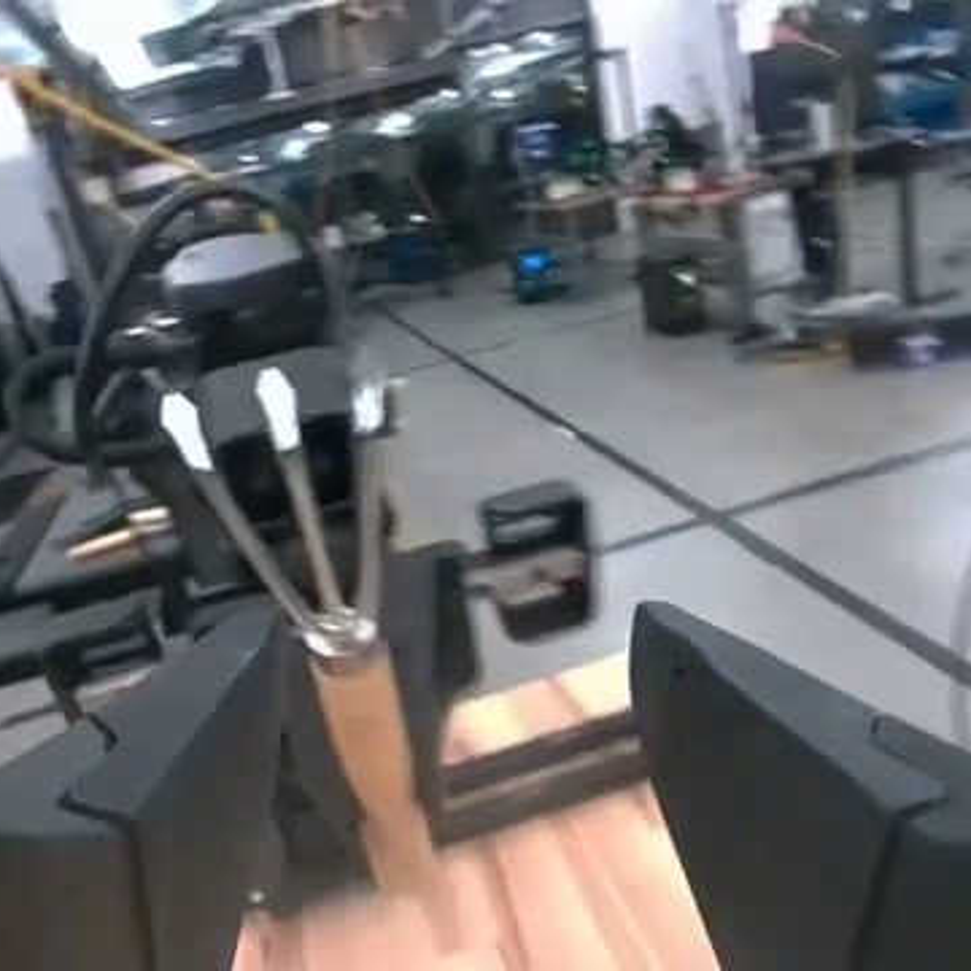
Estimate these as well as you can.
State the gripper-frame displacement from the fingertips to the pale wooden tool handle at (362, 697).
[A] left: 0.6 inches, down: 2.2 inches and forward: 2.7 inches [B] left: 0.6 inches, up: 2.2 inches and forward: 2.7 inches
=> [A]
